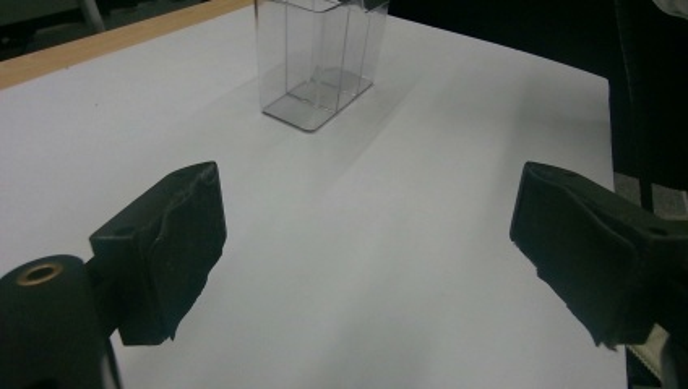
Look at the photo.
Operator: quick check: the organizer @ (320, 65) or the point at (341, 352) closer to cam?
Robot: It looks like the point at (341, 352) is nearer.
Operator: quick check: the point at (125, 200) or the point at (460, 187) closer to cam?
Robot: It looks like the point at (125, 200) is nearer.
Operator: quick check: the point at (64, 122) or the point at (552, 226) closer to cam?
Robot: It looks like the point at (552, 226) is nearer.
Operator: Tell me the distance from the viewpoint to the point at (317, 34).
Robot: Its depth is about 25.1cm.
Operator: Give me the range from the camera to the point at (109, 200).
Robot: I'd say 23.5cm.
